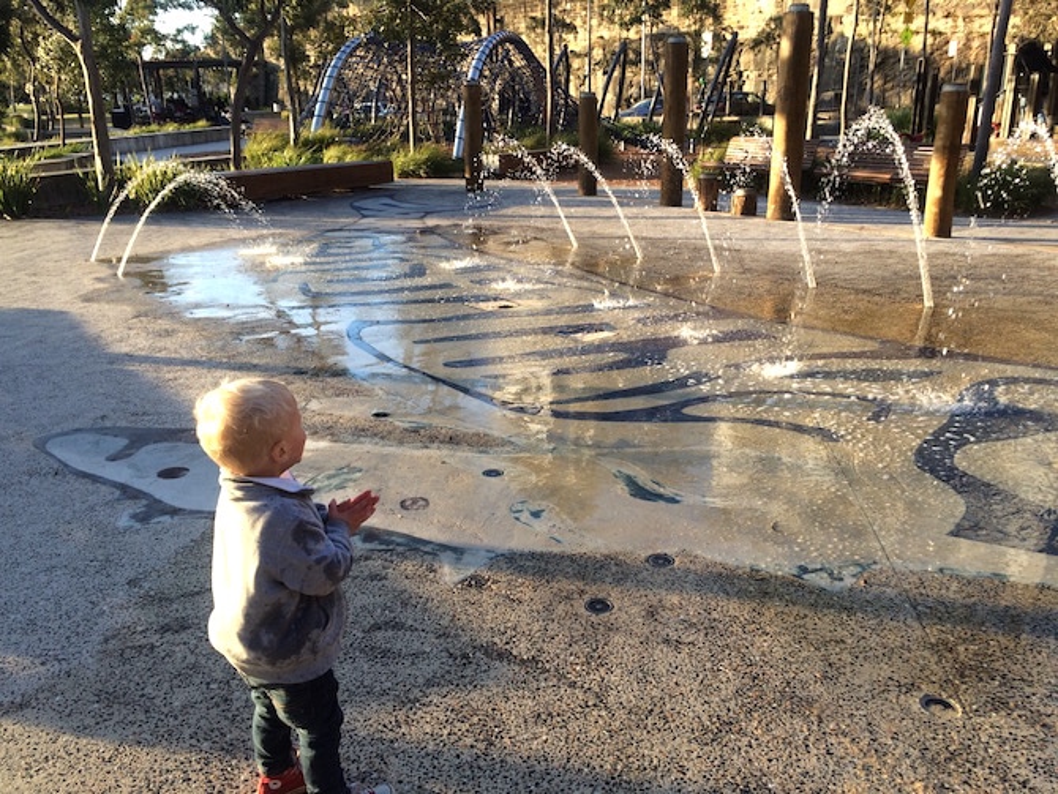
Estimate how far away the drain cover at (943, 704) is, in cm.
233.2
